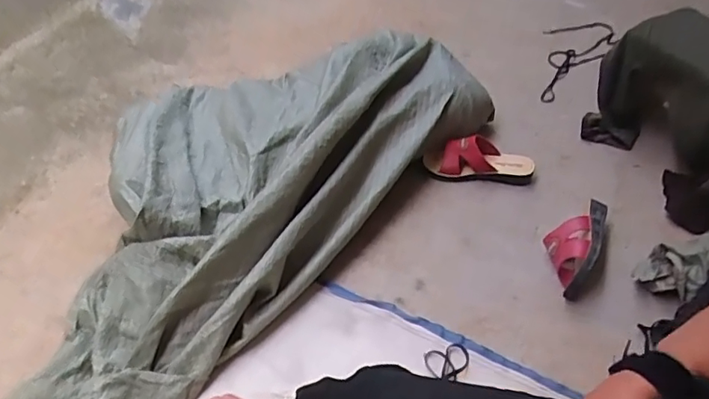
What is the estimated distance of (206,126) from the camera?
1.113 metres

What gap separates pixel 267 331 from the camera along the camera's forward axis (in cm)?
92.3

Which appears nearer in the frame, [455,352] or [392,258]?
[455,352]

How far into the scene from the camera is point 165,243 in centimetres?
89.5

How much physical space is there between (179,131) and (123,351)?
43.6 cm

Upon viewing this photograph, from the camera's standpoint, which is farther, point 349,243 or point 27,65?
point 27,65

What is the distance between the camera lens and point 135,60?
1.820m

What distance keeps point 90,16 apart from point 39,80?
0.555 metres

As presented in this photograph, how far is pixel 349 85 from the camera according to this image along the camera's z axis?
1183mm

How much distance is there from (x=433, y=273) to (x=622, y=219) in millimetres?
408

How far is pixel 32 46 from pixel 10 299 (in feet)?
3.504

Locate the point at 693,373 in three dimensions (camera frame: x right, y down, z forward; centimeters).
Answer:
(17.7, 9.1, 28.0)

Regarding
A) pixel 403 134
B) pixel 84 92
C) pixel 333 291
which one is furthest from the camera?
pixel 84 92

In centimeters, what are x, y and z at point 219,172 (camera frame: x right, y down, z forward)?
(-26.4, -5.3, 104.9)

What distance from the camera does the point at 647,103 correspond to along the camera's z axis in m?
1.238

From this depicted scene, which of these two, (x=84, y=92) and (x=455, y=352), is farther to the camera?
(x=84, y=92)

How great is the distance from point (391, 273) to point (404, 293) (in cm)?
5.0

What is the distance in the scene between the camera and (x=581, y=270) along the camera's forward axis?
899 millimetres

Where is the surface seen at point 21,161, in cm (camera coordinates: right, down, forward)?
(-84.5, -9.6, 135.8)

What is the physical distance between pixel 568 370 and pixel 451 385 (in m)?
0.480

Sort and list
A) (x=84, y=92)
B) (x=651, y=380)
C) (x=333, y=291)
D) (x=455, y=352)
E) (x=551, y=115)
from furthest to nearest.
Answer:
(x=84, y=92) > (x=551, y=115) > (x=333, y=291) > (x=455, y=352) > (x=651, y=380)

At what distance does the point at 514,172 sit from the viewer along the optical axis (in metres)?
1.169

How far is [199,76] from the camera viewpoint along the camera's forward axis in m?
1.636
